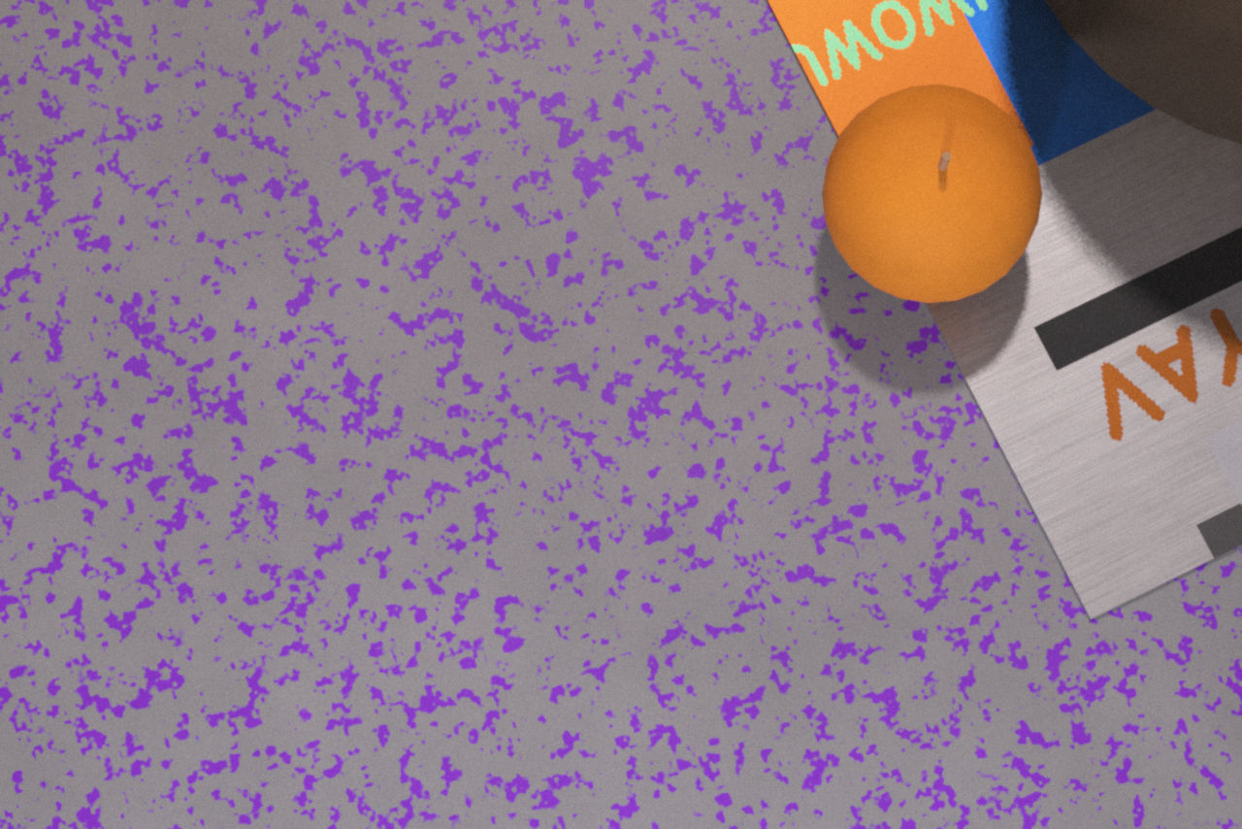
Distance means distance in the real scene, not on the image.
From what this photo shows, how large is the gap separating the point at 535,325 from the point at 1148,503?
18.7 cm

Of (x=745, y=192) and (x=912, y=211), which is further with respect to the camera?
(x=745, y=192)

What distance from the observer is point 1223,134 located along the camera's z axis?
834 mm

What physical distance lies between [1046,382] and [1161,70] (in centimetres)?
9.6

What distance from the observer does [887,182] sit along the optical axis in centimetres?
77.9

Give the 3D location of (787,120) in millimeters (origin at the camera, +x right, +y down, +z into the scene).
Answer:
(50, -88, 841)

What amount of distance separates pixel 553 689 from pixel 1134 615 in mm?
169

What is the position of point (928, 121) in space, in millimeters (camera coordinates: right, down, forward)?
(85, -81, 781)

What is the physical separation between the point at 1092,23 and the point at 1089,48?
0.059 feet

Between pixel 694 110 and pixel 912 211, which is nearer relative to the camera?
pixel 912 211

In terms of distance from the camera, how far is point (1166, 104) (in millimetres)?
831

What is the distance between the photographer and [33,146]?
0.840m

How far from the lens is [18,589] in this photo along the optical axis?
81.5cm

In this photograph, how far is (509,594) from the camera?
2.671ft

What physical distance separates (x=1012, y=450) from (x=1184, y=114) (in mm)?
113

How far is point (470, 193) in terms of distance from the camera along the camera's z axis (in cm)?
83.7

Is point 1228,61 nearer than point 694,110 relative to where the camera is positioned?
Yes

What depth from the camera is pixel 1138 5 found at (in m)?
0.779

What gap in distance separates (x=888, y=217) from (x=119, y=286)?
0.229 metres

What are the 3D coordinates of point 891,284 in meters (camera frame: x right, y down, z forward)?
(0.076, -0.037, 0.795)

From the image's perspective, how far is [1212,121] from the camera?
82.6 centimetres
